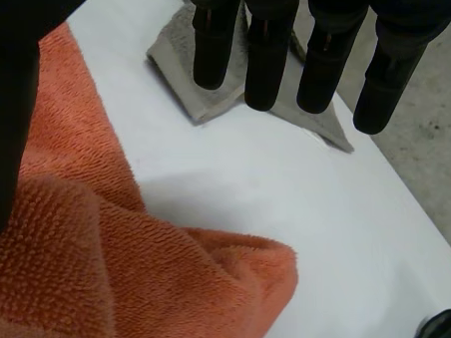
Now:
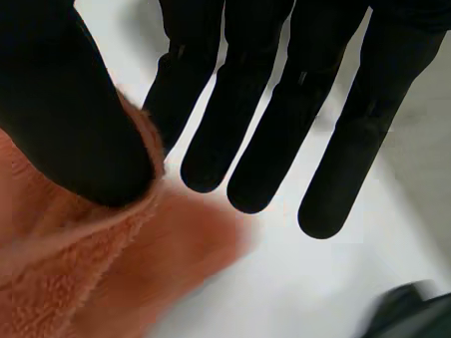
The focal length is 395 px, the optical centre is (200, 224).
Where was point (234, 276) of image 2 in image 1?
[279, 317]
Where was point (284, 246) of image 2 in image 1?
[324, 278]
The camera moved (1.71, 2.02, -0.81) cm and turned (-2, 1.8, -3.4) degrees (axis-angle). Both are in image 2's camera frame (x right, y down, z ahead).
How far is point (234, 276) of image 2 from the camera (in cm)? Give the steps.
In image 1: (279, 317)
Lens distortion: small
Without the rotation = (279, 317) rotated by (2, -1.8, 3.4) degrees = (260, 306)
Parallax in y = 306 - 276 = 30 px
Pixels from centre = 306 - 224 = 82 px
Depth = (focal length * move down - pixels from centre * move ahead) / parallax = (395 * 2.02 - 82 * (-0.81)) / 30 = (797.9 - (-66.42)) / 30 = 864.32 / 30 = 28.8 cm
